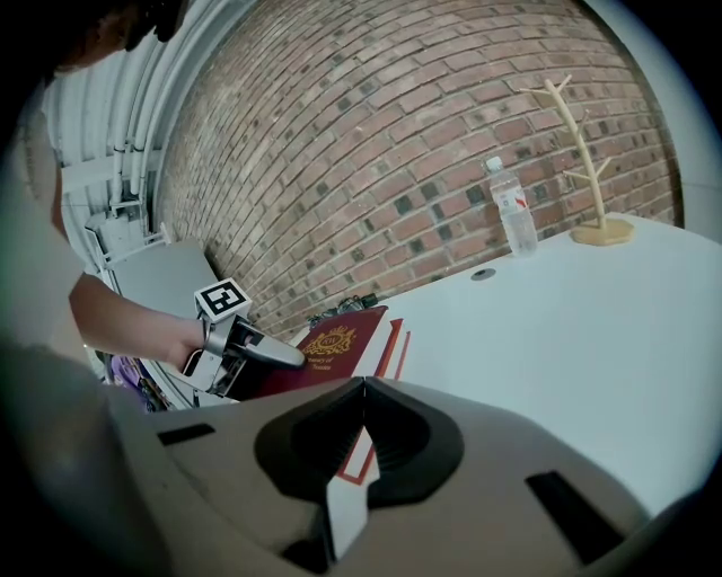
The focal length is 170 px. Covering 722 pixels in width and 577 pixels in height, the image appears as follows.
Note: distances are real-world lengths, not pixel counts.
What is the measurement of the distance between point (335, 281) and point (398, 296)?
9.18 inches

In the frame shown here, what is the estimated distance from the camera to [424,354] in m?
0.254

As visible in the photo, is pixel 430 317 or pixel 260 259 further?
pixel 260 259

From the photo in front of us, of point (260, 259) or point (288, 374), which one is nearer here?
point (288, 374)

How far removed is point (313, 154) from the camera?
42.8 cm

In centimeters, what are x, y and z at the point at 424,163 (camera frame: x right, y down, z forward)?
(15.2, -33.0, 35.8)

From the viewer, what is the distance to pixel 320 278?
2.039 ft

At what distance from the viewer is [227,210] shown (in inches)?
24.99

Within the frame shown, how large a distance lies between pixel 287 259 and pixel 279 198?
0.762ft

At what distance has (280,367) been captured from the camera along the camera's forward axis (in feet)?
0.682

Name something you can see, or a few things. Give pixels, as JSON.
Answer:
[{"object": "wooden branch stand", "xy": [581, 157]}, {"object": "water bottle", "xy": [513, 207]}]

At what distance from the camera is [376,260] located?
1.701ft

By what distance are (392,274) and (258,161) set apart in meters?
0.653

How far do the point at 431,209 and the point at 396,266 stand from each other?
19.0 cm

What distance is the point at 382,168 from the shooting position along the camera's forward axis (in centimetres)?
39.5

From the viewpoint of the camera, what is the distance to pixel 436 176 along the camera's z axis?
36.3cm

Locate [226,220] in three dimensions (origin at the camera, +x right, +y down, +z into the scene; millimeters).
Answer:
(-679, -361, 663)

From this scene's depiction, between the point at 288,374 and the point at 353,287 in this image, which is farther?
the point at 353,287
